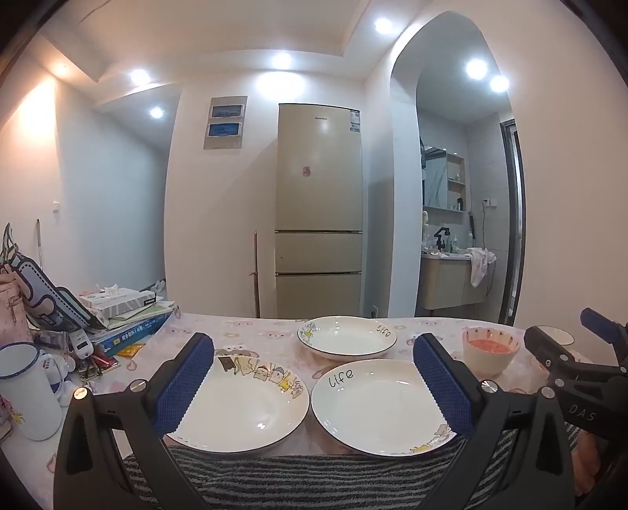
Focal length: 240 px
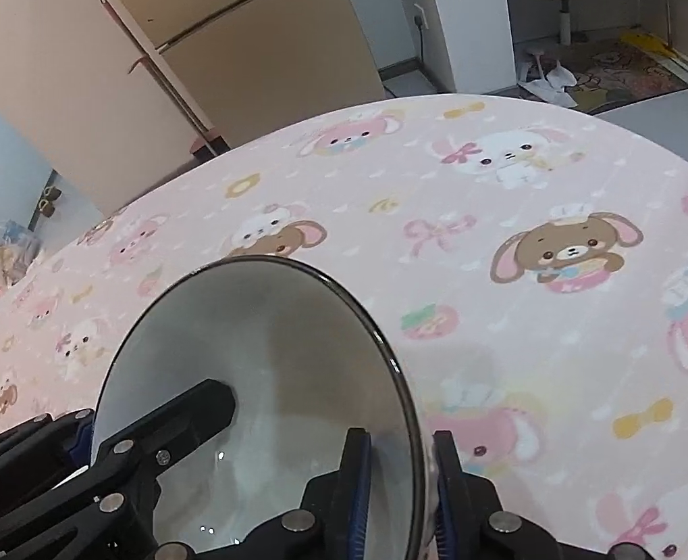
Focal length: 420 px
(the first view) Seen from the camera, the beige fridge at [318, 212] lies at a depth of 1.37 m.
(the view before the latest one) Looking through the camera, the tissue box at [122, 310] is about 0.41 m away.
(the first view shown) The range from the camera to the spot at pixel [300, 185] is 1.34 m.
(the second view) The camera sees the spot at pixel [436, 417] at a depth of 0.19 m.
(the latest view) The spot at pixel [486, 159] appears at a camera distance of 0.27 m.
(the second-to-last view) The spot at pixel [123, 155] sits 2.21 m from the camera.
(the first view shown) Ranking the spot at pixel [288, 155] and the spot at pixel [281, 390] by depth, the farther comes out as the spot at pixel [288, 155].
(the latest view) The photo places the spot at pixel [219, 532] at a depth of 0.13 m.
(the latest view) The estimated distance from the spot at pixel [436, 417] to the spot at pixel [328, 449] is 0.08 m.
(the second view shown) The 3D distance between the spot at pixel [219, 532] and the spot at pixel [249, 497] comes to 0.02 m.
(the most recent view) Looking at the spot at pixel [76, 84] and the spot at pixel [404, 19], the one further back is the spot at pixel [404, 19].
